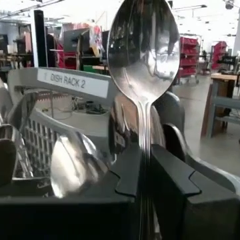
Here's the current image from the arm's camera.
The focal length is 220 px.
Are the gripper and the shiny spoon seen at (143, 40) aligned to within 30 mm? no
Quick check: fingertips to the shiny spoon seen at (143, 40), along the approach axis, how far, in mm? approximately 20 mm
